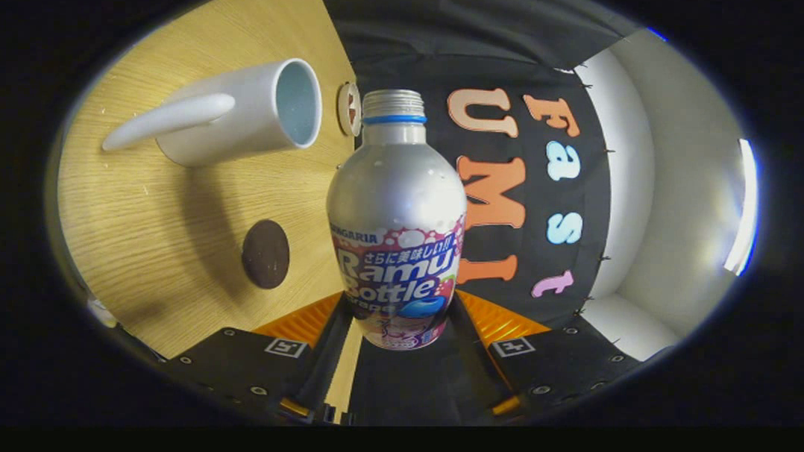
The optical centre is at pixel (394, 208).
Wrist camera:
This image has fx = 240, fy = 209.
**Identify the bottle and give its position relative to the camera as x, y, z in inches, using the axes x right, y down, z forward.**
(0.0, -0.3, 3.3)

